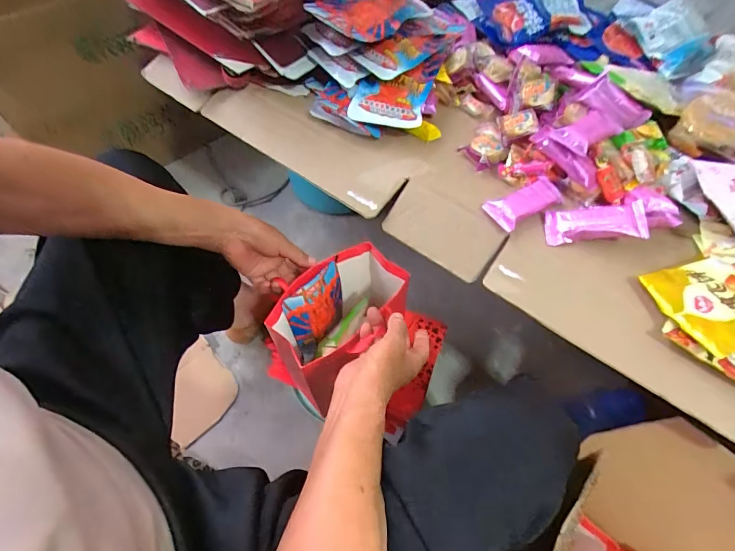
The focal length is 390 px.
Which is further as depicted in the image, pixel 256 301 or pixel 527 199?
pixel 256 301

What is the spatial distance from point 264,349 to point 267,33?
601 millimetres

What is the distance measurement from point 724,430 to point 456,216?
33.2cm

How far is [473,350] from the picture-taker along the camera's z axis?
0.82 metres

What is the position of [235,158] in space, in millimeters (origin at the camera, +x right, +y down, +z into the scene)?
(-360, -322, 1063)

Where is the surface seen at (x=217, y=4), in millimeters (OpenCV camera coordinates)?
(-203, -368, 526)

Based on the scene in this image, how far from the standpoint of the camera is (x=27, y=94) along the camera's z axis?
2.833 feet

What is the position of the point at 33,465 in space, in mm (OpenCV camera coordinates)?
(-163, 93, 189)

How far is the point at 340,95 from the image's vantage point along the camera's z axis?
556 millimetres

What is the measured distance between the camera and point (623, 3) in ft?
2.12

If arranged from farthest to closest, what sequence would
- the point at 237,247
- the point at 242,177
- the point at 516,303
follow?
the point at 242,177 → the point at 237,247 → the point at 516,303

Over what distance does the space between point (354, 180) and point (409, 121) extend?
11.6 cm

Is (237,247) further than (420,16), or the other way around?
(420,16)

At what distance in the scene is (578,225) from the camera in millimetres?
437

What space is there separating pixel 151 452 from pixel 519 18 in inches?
31.28

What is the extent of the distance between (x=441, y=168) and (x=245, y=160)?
0.72 meters

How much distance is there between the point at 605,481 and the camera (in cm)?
69.6

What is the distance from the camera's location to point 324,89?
574 millimetres

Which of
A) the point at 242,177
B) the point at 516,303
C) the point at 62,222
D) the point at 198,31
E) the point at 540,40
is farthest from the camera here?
the point at 242,177

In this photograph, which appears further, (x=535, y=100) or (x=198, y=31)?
(x=198, y=31)

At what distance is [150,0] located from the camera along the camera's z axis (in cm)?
57.4

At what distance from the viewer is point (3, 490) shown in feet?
0.57

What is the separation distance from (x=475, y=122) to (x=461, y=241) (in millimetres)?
205
